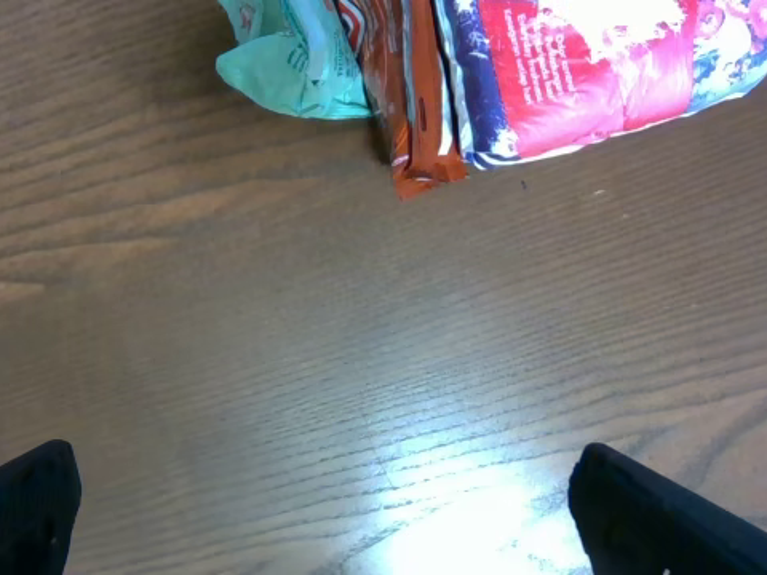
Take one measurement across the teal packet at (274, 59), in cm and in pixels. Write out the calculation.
Actual size ≈ 6.4 cm
Endpoints: (218, 59), (355, 59)
Apparent size = 355 - 218 = 137 px
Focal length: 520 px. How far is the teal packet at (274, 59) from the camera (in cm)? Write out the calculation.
Depth = focal length × actual size / apparent size = 520 × 6.4 / 137 = 24.3 cm
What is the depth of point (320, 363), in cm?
27.3
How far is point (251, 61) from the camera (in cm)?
22.1
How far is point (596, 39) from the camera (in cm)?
20.7
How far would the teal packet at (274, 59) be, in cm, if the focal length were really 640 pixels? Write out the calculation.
Depth = focal length × actual size / apparent size = 640 × 6.4 / 137 = 29.9 cm
